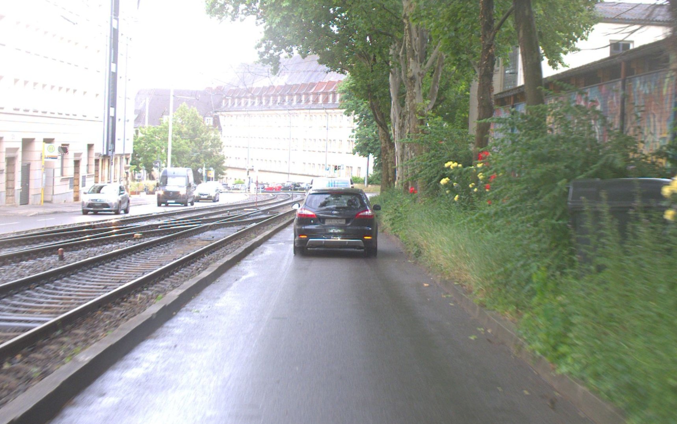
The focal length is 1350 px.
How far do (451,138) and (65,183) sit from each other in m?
49.8

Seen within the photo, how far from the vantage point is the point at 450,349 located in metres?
13.6

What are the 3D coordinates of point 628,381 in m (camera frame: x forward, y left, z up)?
(8.61, -1.84, -1.07)

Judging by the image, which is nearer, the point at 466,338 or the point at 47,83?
the point at 466,338

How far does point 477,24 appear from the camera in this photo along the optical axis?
3030 centimetres

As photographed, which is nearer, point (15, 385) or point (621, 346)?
point (621, 346)

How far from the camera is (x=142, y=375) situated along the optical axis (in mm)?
11759

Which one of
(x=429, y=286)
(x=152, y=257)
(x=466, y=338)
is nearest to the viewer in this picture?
(x=466, y=338)

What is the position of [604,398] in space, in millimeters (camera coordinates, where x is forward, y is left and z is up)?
(9075, -1785, -1241)

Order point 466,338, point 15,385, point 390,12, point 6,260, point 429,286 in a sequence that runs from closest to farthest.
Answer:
point 15,385, point 466,338, point 429,286, point 6,260, point 390,12

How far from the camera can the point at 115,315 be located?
16.5 metres

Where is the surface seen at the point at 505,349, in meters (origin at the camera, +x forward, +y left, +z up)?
(13.65, -1.69, -1.38)

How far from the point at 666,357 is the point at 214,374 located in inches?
172

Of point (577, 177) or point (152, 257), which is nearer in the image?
point (577, 177)

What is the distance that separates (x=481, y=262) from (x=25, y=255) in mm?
10864

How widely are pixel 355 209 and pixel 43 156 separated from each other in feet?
154

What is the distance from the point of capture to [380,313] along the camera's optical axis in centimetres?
1723

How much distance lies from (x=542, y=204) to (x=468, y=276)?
1.53m

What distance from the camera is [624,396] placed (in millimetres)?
8721

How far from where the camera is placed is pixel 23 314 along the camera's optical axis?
17070 mm

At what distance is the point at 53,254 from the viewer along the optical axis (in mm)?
26681

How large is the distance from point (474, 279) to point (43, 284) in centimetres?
625

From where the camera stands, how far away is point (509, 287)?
53.3ft
